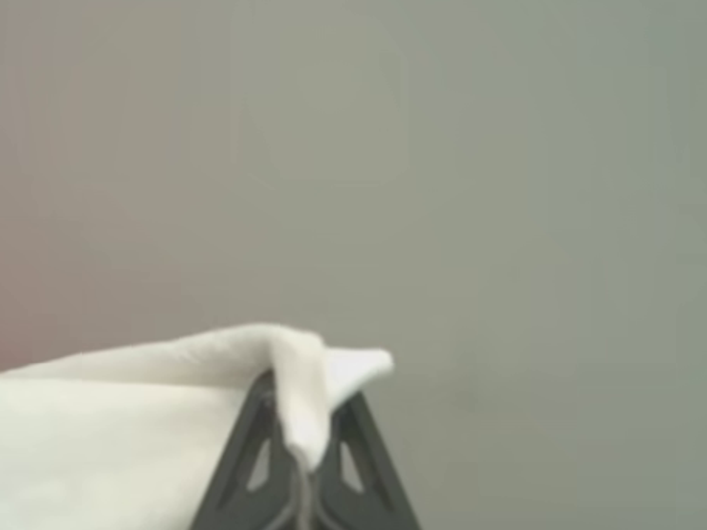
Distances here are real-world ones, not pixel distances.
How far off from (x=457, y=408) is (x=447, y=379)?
1.4 cm

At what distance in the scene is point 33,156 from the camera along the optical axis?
0.252 m

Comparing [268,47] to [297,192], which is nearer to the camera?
[268,47]

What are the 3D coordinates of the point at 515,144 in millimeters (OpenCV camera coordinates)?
(48, -36, 238)

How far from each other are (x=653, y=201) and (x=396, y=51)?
92mm

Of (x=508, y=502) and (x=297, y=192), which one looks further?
(x=508, y=502)

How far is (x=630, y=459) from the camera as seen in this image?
11.74 inches

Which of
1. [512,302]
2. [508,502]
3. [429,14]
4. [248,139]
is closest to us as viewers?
[429,14]

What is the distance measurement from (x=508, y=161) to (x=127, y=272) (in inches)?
5.41

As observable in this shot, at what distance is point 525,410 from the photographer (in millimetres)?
291

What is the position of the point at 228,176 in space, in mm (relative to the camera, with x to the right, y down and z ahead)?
(-42, -29, 251)

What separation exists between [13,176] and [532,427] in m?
0.212

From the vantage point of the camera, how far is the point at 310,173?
0.249 metres

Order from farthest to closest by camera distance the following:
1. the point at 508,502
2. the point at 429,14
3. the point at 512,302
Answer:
the point at 508,502 > the point at 512,302 > the point at 429,14

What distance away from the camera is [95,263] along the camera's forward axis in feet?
0.886

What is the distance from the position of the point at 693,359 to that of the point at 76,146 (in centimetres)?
22.5

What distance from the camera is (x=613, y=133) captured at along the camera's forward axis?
0.233 m

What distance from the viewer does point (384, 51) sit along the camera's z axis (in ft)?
0.742

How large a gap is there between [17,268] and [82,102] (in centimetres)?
7.3

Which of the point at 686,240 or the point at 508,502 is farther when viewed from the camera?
the point at 508,502

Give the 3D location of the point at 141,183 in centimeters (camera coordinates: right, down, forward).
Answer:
(-7.2, -2.8, 25.4)

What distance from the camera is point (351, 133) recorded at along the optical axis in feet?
0.789

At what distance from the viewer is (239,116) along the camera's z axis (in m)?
0.240
